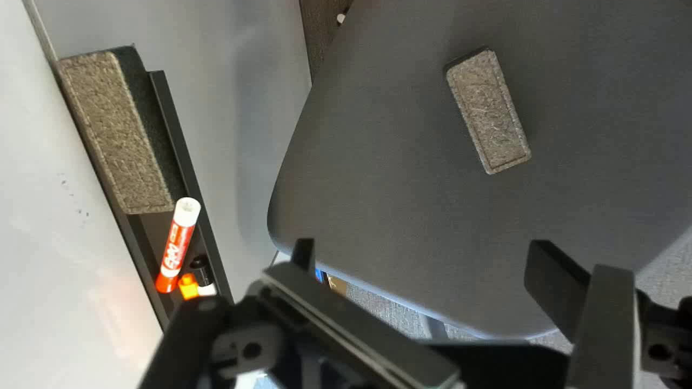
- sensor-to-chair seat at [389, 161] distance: 48.3 centimeters.
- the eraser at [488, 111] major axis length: 13.7 centimeters.
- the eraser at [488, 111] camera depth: 43.3 centimeters.
